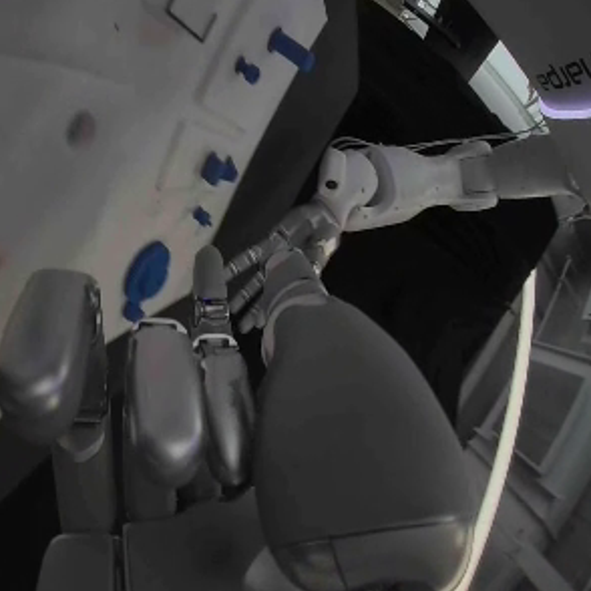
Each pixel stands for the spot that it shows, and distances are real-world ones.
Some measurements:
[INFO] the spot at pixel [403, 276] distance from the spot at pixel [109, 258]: 117.7cm
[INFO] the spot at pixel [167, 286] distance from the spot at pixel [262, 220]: 28.2cm
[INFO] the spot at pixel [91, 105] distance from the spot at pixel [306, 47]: 27.6cm
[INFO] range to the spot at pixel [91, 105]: 10.4cm
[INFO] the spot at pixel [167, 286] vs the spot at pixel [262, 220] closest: The spot at pixel [167, 286]
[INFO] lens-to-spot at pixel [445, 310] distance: 124.1cm
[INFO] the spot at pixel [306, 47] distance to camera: 28.9cm
